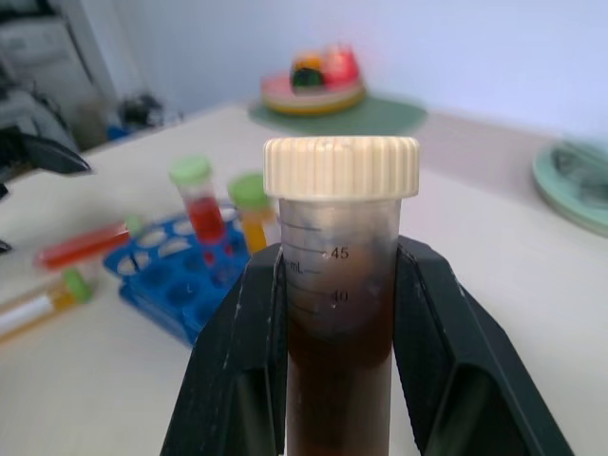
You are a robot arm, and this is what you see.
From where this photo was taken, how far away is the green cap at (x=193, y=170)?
0.30 m
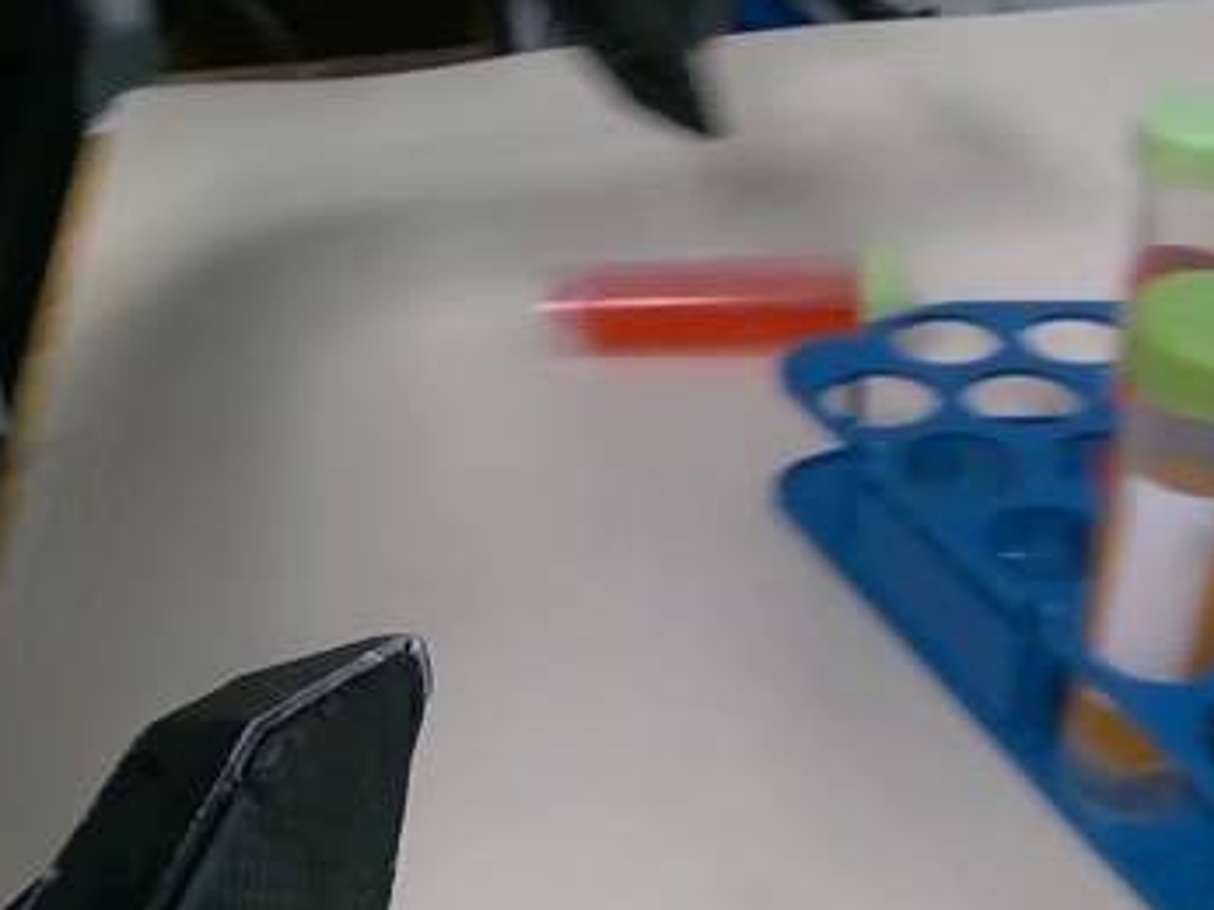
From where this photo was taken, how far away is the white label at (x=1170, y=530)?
0.25 m
